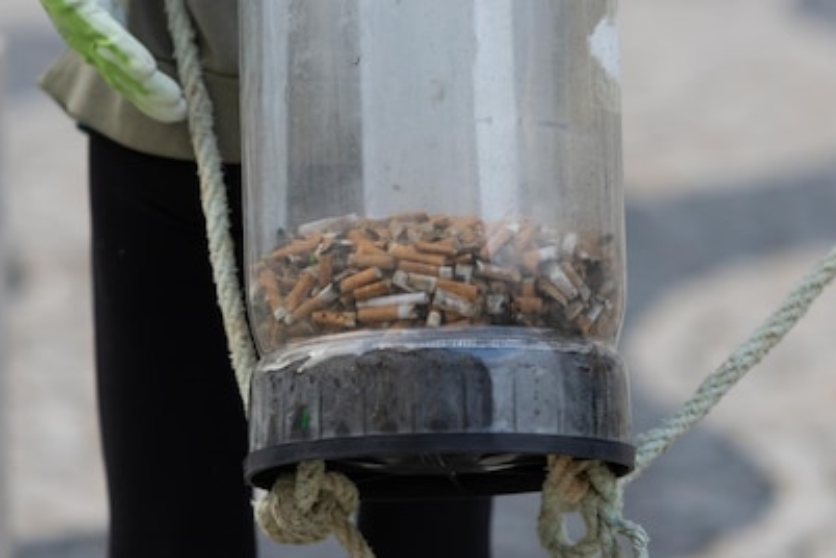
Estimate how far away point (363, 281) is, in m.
4.718
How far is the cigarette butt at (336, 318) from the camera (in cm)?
474.5
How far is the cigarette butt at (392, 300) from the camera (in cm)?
466.4
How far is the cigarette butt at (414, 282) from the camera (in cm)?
467.8
